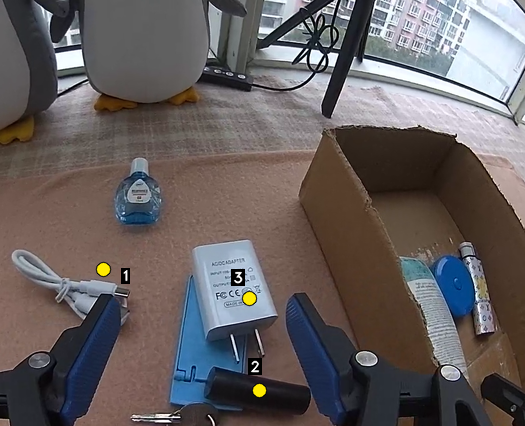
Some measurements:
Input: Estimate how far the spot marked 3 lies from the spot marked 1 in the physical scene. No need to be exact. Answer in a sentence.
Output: The spot marked 1 and the spot marked 3 are 8 cm apart.
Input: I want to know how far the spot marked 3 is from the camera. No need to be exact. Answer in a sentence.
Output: The distance between the lens and the spot marked 3 is 14 cm.
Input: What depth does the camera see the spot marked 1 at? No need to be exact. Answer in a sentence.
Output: The z-distance from the camera to the spot marked 1 is 15 cm.
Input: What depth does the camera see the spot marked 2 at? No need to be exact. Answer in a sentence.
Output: The spot marked 2 has a depth from the camera of 12 cm.
